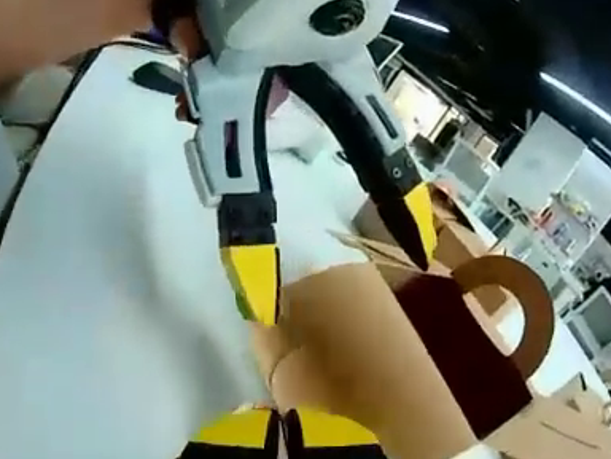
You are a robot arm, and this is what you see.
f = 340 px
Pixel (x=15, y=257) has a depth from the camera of 5 inches.
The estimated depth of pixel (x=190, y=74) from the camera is 5 inches.
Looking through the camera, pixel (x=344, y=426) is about 4 inches away.
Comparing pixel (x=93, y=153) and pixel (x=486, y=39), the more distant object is pixel (x=486, y=39).
